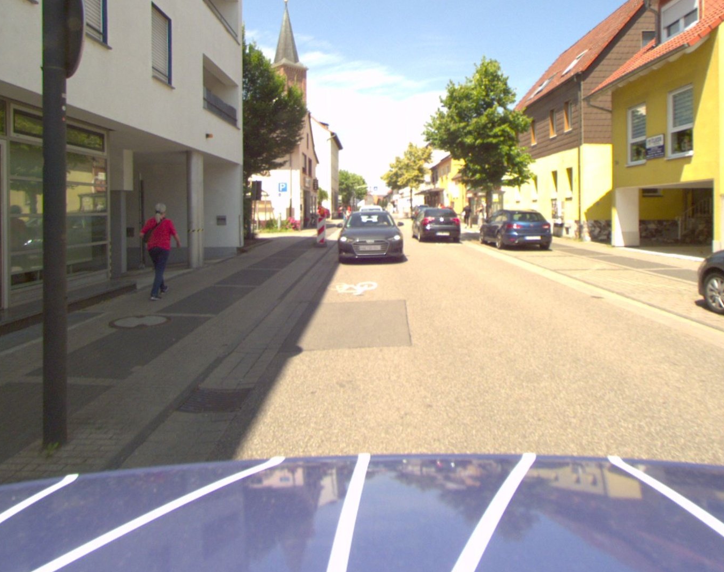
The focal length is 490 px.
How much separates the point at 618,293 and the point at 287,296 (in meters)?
6.14

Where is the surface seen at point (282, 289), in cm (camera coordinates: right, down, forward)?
(-162, 3, 1020)

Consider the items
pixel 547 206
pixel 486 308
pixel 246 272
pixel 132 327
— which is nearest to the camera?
pixel 132 327

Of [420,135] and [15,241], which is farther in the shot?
[420,135]

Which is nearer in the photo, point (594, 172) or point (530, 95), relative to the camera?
point (594, 172)

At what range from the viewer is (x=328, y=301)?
8842 mm

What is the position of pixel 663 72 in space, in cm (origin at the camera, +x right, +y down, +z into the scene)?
(903, -636, 1372)

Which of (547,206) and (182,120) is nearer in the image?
(182,120)

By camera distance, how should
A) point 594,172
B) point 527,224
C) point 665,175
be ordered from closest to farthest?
point 665,175 < point 527,224 < point 594,172

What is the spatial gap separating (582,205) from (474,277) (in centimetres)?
1156

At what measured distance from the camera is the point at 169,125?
9961mm

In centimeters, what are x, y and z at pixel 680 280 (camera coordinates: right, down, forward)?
(680, -15, 1044)

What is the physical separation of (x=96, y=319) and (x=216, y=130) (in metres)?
7.24

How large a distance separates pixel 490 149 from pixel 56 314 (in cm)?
1791

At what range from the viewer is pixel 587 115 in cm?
1924

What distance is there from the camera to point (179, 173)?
51.3 feet

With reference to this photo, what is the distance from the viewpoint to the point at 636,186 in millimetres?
15833

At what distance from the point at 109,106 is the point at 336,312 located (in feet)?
16.5

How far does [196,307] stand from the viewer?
27.7ft

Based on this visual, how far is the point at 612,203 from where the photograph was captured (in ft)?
65.1

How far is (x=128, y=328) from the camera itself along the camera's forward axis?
276 inches

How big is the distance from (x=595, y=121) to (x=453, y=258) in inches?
396

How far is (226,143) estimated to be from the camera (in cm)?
1398
